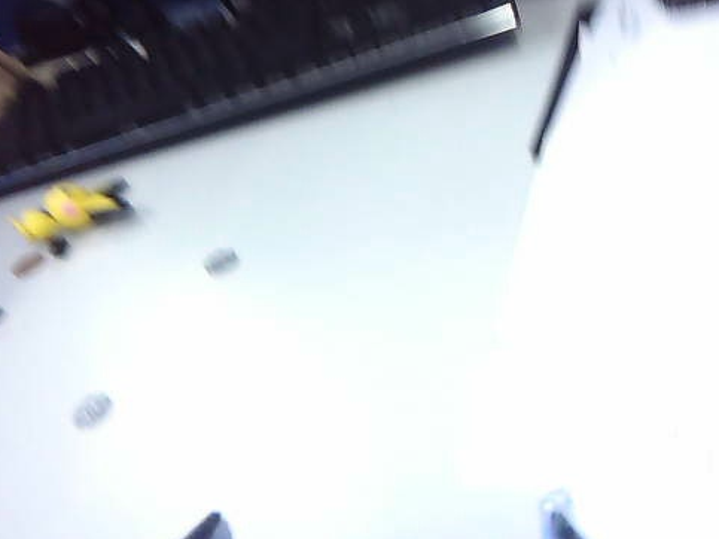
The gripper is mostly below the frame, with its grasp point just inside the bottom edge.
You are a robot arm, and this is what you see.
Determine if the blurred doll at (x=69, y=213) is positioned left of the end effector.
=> Yes
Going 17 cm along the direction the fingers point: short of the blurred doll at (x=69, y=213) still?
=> Yes
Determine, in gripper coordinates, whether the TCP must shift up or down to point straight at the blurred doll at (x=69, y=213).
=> Down
